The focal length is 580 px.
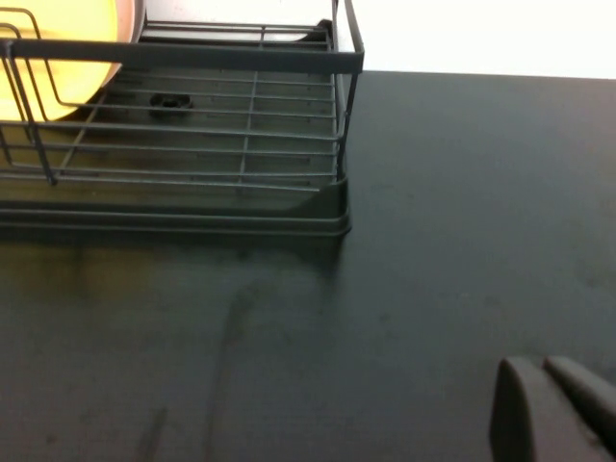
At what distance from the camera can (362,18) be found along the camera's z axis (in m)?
0.65

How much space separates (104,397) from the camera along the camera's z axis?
31.8cm

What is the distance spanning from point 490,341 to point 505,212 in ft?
0.44

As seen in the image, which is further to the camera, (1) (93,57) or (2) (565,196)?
(2) (565,196)

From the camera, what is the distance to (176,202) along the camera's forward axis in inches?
16.63

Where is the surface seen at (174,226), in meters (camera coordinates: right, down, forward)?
(-0.094, -0.012, 0.418)

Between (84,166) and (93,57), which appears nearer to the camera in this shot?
(93,57)

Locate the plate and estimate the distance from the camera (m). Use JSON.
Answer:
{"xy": [79, 82], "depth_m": 0.509}

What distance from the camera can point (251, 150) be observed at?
45.8cm

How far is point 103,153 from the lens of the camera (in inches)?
18.54

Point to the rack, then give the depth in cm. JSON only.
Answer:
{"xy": [241, 126], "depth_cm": 51.5}

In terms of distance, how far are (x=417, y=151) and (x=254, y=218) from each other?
0.18 metres

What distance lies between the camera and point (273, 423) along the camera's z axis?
312 millimetres

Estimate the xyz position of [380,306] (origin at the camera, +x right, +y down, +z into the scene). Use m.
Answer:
(0.048, 0.041, 0.375)

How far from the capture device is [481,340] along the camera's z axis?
0.36m

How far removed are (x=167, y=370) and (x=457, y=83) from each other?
0.45 meters

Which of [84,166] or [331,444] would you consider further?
[84,166]

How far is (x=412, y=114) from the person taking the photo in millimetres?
570

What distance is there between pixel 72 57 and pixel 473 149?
337 millimetres
